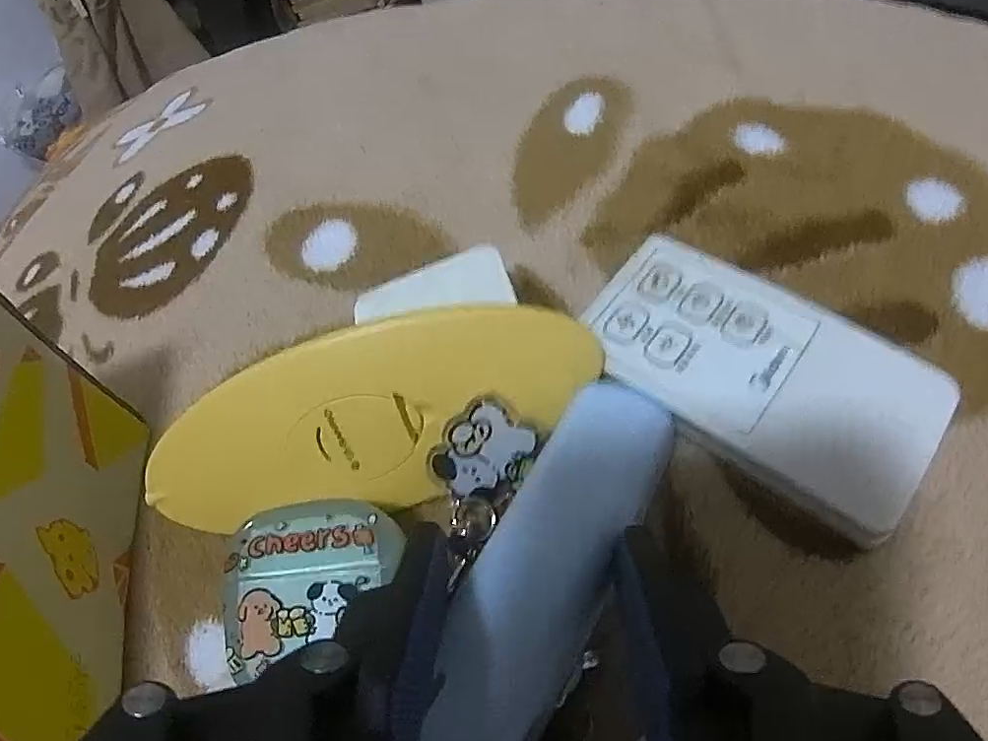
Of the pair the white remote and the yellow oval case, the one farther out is the yellow oval case.
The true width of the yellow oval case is 50 mm.
